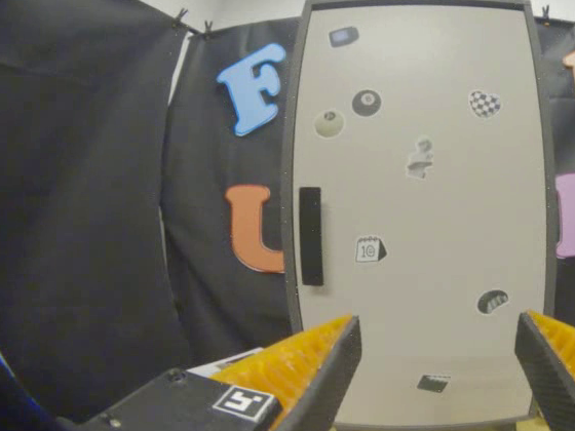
How far away from the viewer does the dark vertical handle @ (310, 234) sit? Report lengths in millimeters. Tell me briefly. Its depth is about 451 mm.
Compared to the spot at (544, 284), how much farther from the lens is the spot at (177, 344)? Report lengths in millimeters. Tell me briefly. 839 mm.
Say the depth of the tall light-grey shoe cabinet @ (418, 203). Report lengths in millimeters. Tell me briefly. Close to 416 mm.
How far away from the viewer does the spot at (464, 307) sit? Report lengths in millimeters. Tell me briefly. 397 mm from the camera.
Next: the spot at (379, 197) or the spot at (266, 107), which is closer to the camera? Tell me briefly. The spot at (379, 197) is closest.
